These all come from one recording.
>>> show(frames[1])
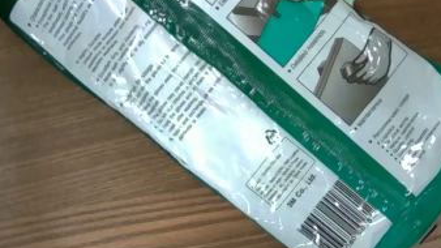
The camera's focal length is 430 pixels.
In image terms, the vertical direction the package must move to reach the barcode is down.
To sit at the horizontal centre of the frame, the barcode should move left.
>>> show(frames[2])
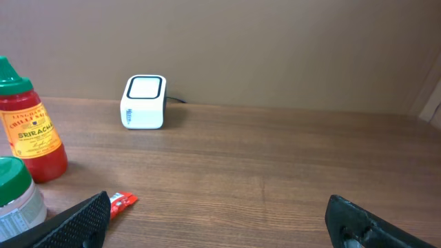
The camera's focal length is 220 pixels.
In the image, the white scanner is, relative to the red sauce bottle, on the right.
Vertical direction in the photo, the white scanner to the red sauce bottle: down.
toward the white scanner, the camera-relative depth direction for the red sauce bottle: farther
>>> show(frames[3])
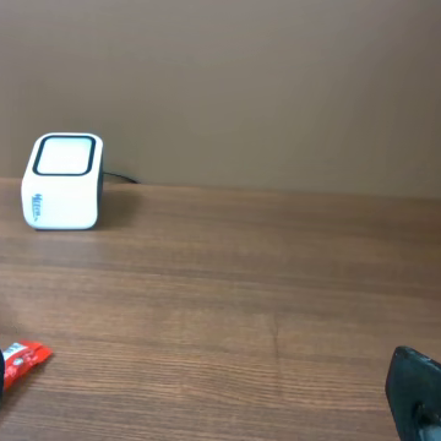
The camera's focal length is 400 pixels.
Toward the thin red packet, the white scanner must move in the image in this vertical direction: down.
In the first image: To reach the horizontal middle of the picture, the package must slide left.
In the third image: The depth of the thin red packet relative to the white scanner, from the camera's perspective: closer.
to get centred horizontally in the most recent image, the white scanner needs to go right.
